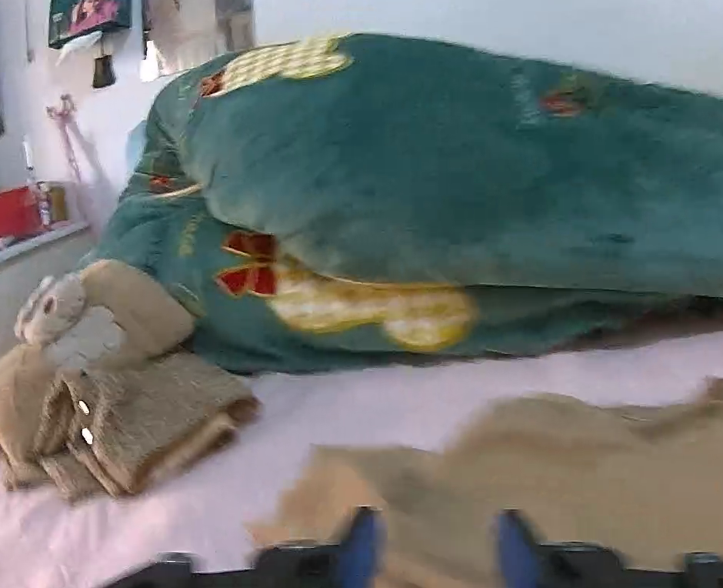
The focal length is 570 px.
Which one is farther, camera-wise: point (57, 432) or the small plush rabbit near (65, 313)?
Answer:
the small plush rabbit near (65, 313)
What's the depth of the bulky teal plush blanket near (565, 198) in this frame? Round it. Spell it out.
Answer:
twenty-two inches
Is the separation between point (230, 330) and the camera under 11 inches?
Answer:
no
